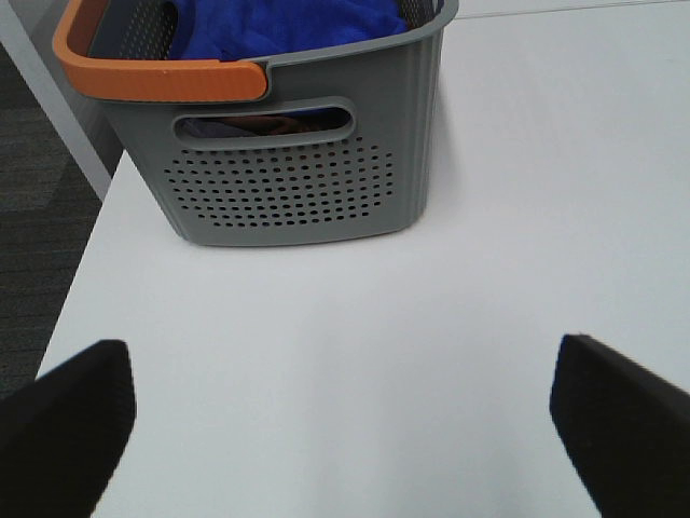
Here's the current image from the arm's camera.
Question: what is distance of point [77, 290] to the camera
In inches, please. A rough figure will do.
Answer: 18

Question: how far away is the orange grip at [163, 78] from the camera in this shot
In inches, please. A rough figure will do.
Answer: 13

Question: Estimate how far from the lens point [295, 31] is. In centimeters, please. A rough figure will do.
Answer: 55

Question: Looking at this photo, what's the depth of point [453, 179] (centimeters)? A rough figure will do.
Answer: 50

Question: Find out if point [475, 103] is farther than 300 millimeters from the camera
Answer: Yep

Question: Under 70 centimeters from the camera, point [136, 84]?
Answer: Yep

